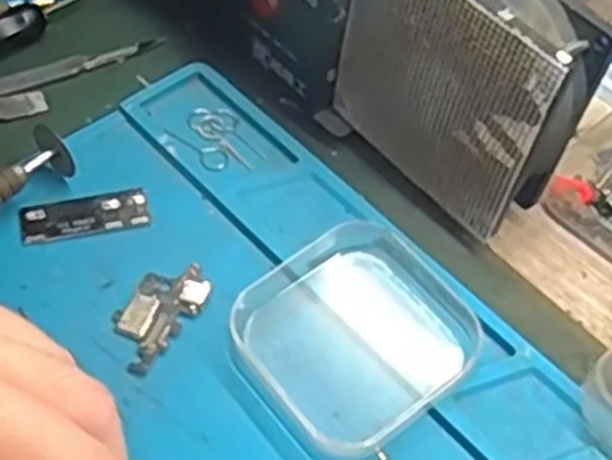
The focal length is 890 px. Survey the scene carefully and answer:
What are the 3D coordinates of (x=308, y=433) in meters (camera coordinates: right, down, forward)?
(0.001, 0.061, 0.265)

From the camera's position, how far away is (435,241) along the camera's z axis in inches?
12.55

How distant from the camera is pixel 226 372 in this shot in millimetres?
276

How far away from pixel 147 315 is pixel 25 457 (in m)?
0.102

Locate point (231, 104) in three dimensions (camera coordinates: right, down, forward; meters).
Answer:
(-0.029, -0.049, 0.345)

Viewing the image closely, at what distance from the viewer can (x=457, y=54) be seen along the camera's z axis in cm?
27.4

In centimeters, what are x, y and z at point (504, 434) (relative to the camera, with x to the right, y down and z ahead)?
(5.9, 6.1, 26.7)

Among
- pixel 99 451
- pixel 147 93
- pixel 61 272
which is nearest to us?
pixel 99 451

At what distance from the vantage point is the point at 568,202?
329 millimetres

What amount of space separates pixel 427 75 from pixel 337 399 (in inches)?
4.23

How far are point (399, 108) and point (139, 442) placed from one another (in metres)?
0.142

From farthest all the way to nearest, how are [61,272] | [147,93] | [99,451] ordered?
[147,93], [61,272], [99,451]

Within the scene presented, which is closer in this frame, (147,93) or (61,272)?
(61,272)

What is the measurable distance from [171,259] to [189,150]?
0.164ft

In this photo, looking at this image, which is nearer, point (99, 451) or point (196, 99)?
point (99, 451)

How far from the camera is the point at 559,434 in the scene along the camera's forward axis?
10.61 inches

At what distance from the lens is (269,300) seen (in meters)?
0.286

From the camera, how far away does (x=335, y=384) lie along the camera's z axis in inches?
10.86

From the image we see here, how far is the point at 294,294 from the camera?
0.950 ft

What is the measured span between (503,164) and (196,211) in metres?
0.106

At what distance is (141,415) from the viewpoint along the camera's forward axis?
267mm

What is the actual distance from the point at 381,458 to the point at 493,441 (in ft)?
0.110
